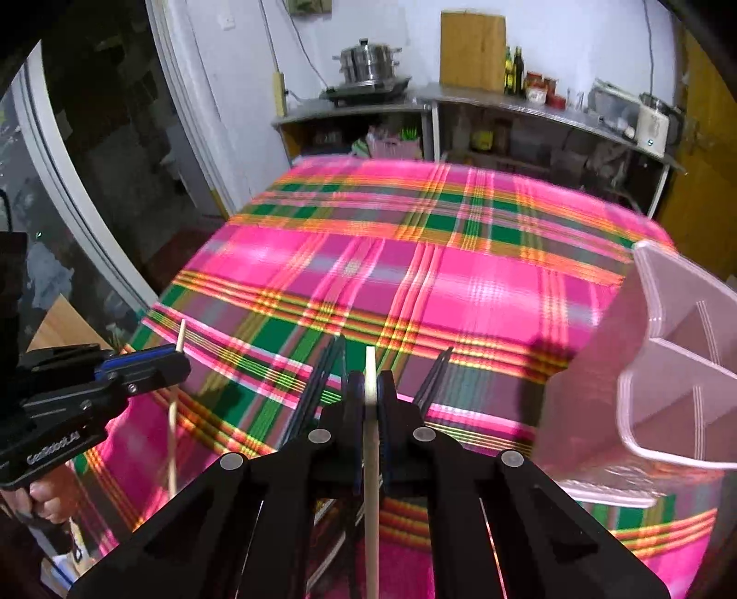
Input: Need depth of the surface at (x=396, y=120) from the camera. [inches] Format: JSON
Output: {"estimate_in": 38.8}
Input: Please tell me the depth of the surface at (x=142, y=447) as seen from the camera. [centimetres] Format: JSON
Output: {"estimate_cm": 19.7}
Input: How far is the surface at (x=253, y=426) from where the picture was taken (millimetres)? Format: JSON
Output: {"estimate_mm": 206}
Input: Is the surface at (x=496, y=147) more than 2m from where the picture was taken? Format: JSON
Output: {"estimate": false}
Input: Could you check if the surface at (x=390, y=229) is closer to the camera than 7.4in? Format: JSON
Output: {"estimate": false}
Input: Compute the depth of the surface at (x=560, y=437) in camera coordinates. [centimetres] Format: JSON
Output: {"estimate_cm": 13.3}
